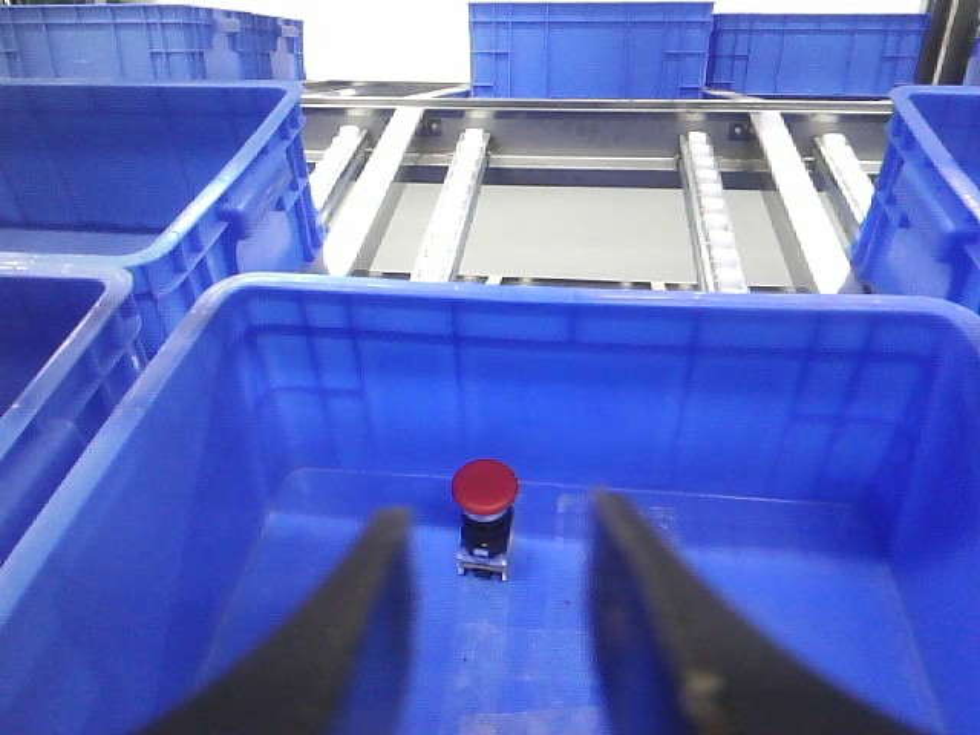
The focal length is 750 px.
How far off are the gripper fingertips from the blue box near (72, 356) in centimeters? Number only.

35.7

How far apart are the jaw tips and the red button near (484, 483) in centimeters? Number only.

31.9

Give the lateral move that would center the gripper on the blue crate near (793, 435). Answer in centimeters.

18.5 to the right

Along the direction of approach, how far does the blue crate near (793, 435) lie ahead of the tips in centimeters? Number only.

32.4

